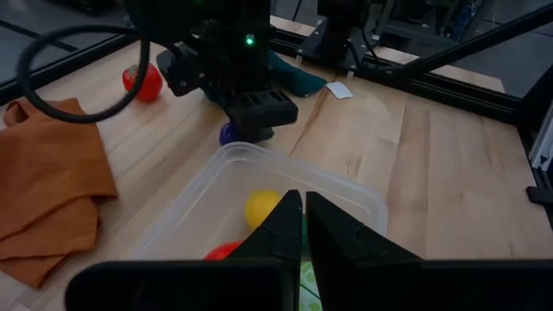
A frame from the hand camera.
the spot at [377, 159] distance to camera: 398 mm
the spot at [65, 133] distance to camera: 312 mm
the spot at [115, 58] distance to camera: 507 mm
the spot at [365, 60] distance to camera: 563 mm
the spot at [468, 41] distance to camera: 447 mm
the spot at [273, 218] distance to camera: 80 mm
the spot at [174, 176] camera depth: 334 mm
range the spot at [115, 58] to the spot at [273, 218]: 557 mm
